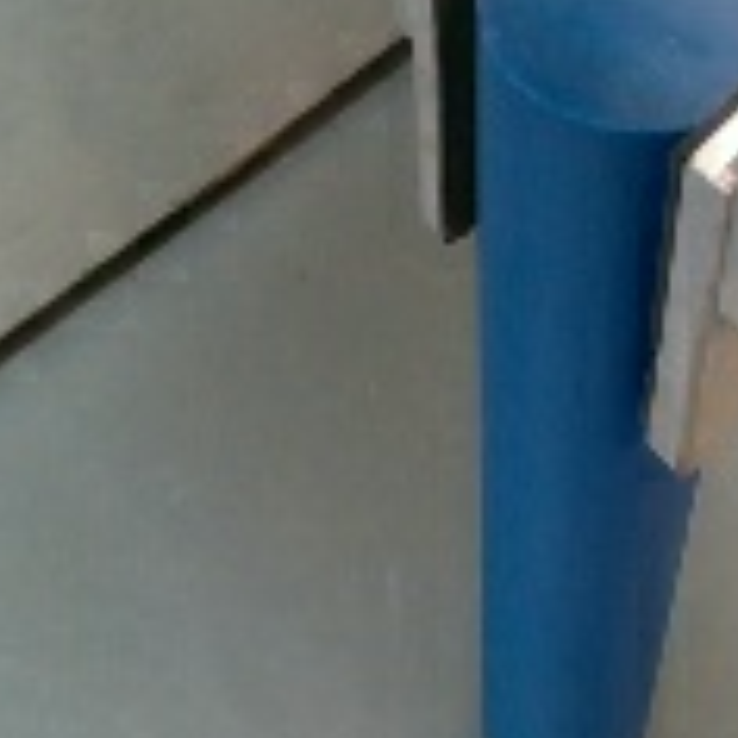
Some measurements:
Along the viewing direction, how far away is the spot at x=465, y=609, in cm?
The camera is 25.6 cm from the spot at x=465, y=609.
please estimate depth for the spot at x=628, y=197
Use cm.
About 12.8 cm.
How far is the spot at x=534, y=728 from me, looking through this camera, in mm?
202 mm from the camera.
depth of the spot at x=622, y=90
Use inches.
That's 5.0 in.
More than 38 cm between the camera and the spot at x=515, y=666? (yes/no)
no
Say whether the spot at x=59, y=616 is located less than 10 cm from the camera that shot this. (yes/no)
no
